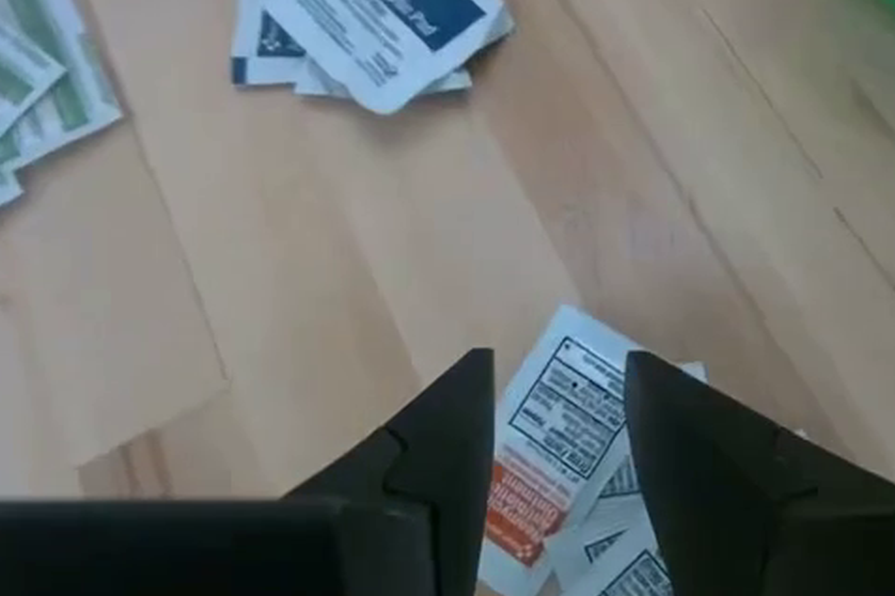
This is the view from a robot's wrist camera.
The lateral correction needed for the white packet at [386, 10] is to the left.
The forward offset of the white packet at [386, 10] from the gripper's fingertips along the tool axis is 8.2 centimetres.
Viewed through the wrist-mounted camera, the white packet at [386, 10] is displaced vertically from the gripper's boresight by 6.2 centimetres up.
